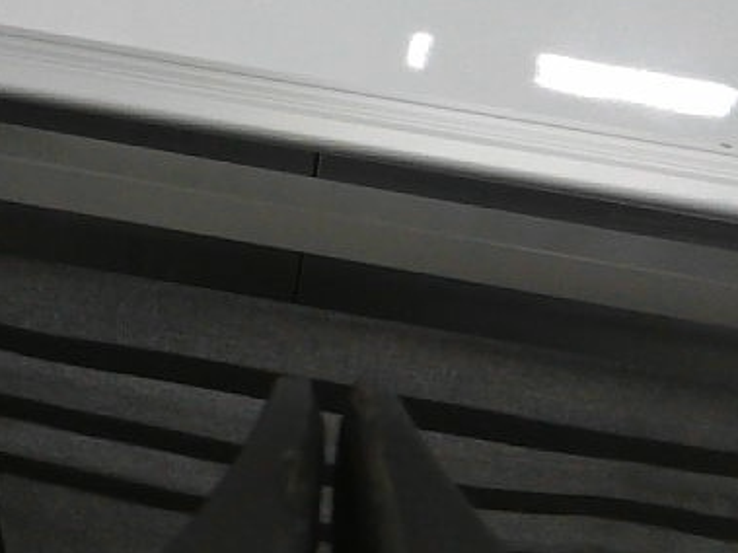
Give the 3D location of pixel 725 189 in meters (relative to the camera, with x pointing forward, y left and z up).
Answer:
(0.272, -0.100, 0.025)

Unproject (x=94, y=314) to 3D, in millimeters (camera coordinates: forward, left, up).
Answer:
(366, 104, -14)

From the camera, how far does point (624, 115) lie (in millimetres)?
271

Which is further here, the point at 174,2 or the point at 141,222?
the point at 141,222

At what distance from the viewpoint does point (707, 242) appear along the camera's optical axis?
288mm

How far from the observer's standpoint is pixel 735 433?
1.240 ft

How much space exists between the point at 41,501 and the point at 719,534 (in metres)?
0.288

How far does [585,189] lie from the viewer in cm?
27.2

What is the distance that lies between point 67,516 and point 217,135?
0.244m

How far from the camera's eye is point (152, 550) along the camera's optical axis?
45.5 centimetres

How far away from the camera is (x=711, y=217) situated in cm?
27.4

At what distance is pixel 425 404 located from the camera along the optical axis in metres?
0.381

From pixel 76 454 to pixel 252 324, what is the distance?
109 mm

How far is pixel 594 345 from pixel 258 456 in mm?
285

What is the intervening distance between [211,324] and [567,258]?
0.138m

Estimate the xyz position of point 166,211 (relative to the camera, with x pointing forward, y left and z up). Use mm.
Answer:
(317, 67, 22)

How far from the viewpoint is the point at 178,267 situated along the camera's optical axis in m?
0.351

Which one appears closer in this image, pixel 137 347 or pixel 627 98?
pixel 627 98

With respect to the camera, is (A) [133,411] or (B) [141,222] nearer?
(B) [141,222]

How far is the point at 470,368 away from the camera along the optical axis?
1.211 ft

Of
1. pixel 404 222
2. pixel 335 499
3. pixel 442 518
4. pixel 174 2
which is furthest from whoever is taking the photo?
pixel 404 222

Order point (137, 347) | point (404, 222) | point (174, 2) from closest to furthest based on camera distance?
point (174, 2)
point (404, 222)
point (137, 347)

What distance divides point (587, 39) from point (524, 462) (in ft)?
0.621
